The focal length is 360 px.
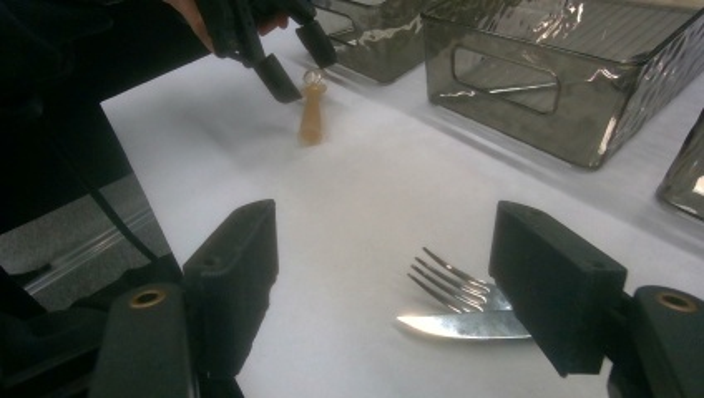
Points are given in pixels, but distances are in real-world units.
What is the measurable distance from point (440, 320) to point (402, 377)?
3.4 centimetres

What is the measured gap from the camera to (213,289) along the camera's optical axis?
0.065 metres

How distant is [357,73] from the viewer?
0.383 m

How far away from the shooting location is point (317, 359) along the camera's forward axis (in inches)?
7.40

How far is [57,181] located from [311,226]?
52.83 inches

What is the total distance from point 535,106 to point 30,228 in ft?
5.528

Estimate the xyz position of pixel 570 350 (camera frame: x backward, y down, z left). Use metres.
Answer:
(-0.071, 0.030, -0.043)

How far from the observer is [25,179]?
1.146 meters

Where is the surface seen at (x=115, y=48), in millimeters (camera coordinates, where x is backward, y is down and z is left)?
(-1021, -430, 674)

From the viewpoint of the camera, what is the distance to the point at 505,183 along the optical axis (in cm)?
24.4

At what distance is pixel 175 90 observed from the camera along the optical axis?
17.28 inches

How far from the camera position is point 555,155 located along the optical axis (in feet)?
0.808

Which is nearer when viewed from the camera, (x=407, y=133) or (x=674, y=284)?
(x=674, y=284)

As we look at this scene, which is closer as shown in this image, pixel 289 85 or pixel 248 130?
pixel 289 85

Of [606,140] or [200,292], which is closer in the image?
[200,292]

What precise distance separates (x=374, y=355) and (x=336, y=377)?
0.071 feet

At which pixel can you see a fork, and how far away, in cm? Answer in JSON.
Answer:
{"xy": [452, 281], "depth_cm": 20.3}

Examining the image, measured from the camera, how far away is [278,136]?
13.12 inches
